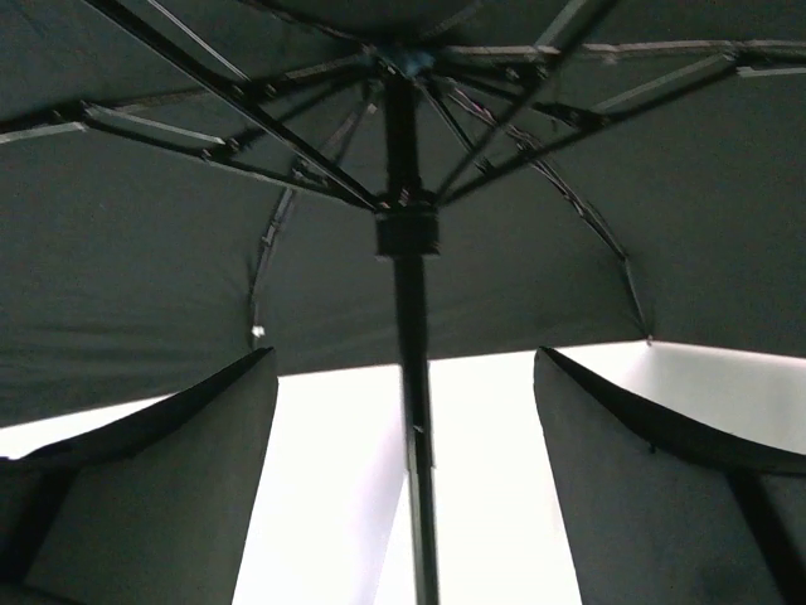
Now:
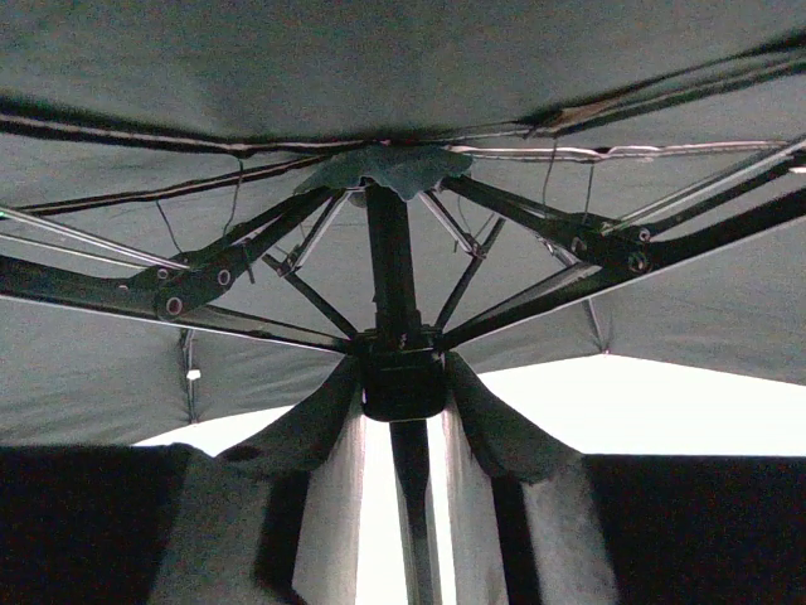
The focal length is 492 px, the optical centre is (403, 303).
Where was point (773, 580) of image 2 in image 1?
on the gripper
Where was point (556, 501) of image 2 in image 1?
on the gripper
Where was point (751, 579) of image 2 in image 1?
on the gripper
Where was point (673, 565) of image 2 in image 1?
on the gripper
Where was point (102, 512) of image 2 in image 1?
on the gripper
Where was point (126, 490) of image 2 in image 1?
on the gripper
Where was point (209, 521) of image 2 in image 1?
on the gripper
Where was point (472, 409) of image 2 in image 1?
on the gripper
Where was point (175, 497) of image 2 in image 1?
on the gripper
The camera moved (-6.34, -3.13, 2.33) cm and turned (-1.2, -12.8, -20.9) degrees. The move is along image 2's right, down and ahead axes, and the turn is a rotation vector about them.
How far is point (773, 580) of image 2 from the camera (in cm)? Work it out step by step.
Same point in image 1: it moves with the camera, so can't triangulate
Depth ≈ 2.8 cm
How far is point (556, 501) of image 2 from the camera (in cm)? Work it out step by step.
Same point in image 1: it moves with the camera, so can't triangulate
Depth ≈ 3.1 cm
